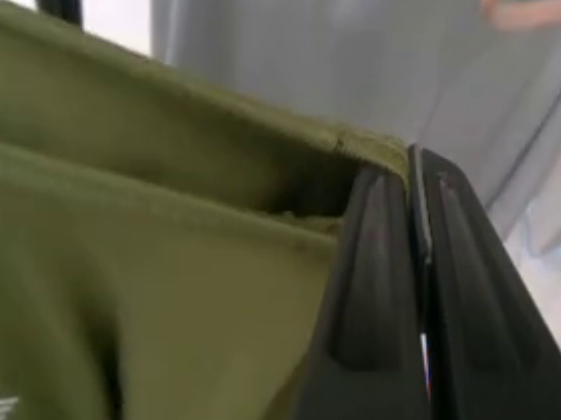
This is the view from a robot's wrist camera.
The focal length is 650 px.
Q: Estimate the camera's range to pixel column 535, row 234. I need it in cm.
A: It's about 125.2cm away.
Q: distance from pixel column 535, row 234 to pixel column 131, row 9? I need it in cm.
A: I'd say 98.0cm.
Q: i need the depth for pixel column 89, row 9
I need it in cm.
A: Pixel column 89, row 9 sits about 142.6cm away.
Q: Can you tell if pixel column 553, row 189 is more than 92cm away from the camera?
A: yes
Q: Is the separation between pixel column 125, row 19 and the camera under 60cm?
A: no
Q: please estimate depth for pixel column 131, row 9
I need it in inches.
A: 56.9in.
